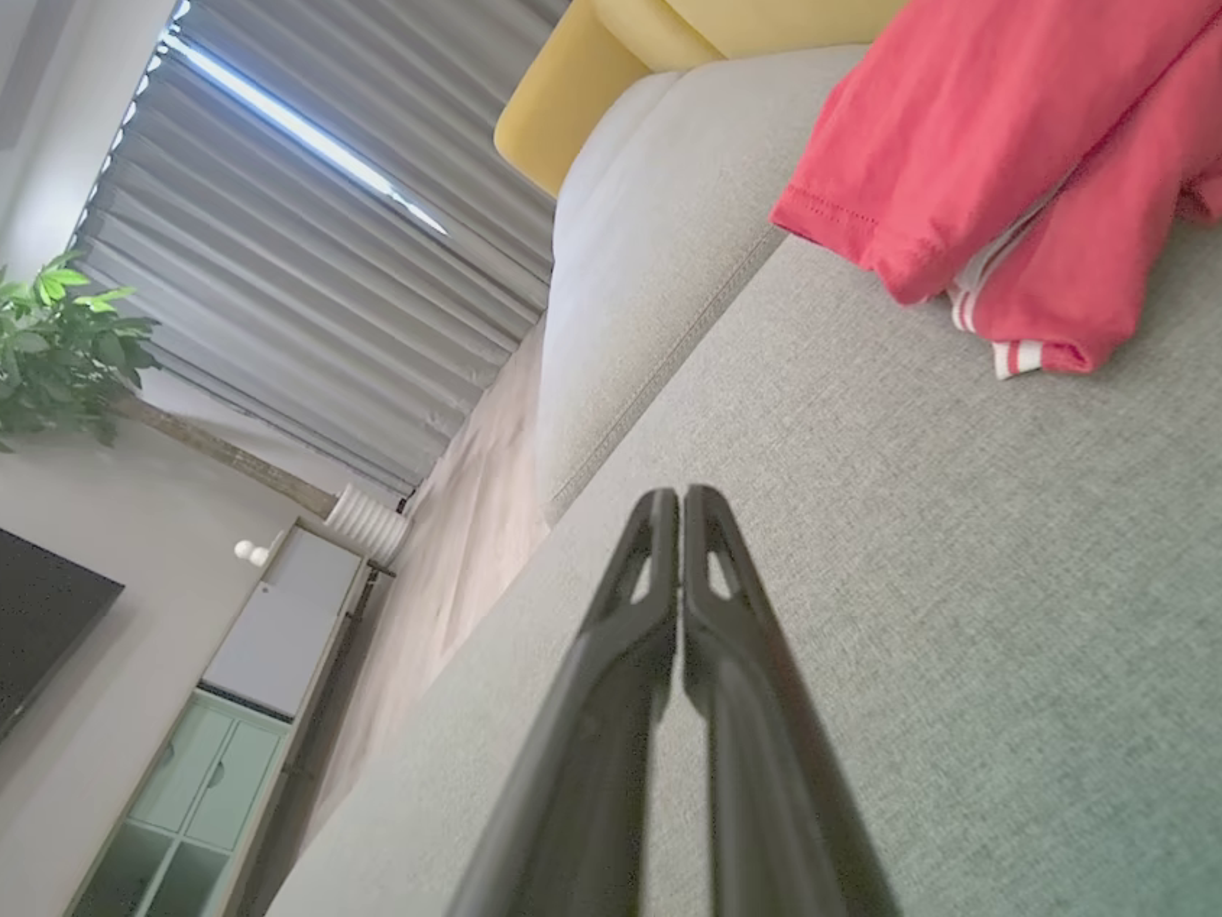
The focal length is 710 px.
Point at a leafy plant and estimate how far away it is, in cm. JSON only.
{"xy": [42, 344], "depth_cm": 267.6}
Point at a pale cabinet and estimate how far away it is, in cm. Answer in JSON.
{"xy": [210, 773], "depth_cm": 201.1}
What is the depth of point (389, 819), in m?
0.41
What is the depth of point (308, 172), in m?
3.34
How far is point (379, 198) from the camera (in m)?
3.43
